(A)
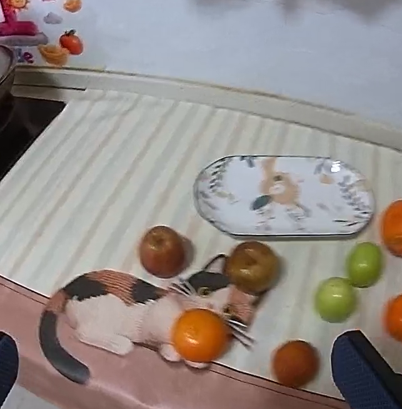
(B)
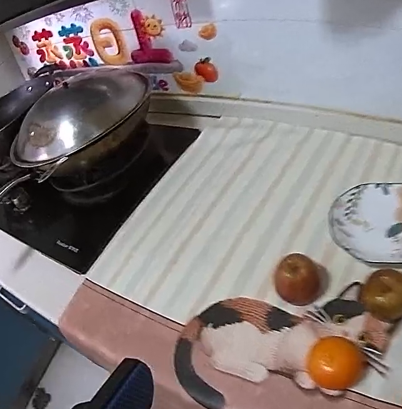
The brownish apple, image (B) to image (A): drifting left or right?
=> Left
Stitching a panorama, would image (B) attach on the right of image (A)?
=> No
